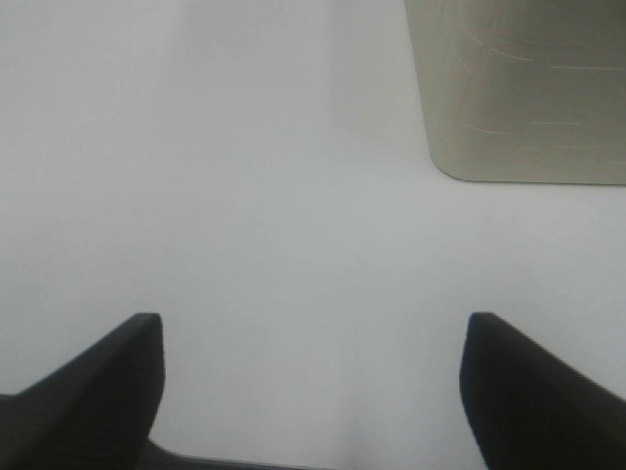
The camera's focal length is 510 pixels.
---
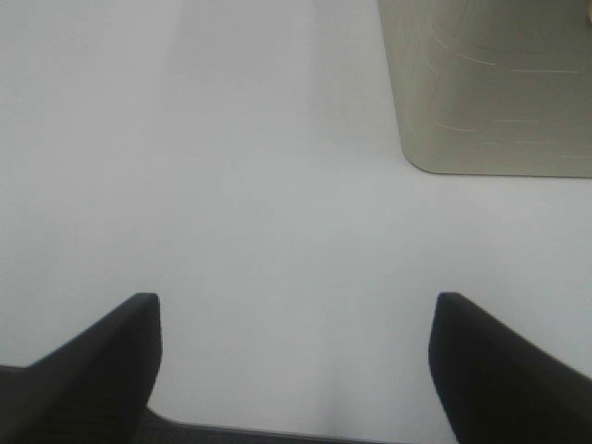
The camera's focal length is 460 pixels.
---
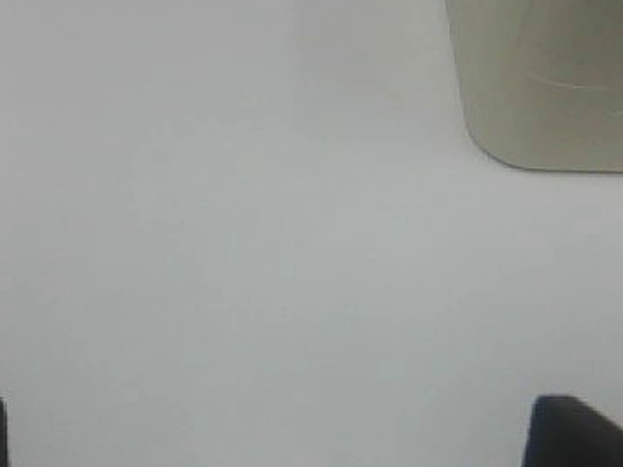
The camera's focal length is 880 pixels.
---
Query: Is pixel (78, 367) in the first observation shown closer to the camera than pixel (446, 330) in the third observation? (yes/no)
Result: yes
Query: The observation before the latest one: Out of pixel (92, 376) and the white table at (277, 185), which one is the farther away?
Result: white table at (277, 185)
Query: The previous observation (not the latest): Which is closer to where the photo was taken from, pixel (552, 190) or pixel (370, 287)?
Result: pixel (370, 287)
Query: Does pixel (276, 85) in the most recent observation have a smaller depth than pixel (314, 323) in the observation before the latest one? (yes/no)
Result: no
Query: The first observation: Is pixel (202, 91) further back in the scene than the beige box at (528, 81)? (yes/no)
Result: yes
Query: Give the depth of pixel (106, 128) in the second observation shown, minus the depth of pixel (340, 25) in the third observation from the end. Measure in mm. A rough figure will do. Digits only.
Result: -88
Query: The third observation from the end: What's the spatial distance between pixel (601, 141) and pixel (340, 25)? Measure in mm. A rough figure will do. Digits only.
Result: 286
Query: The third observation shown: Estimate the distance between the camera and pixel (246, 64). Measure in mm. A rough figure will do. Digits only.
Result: 464
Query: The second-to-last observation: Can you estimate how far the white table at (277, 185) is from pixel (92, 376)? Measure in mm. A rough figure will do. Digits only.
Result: 338
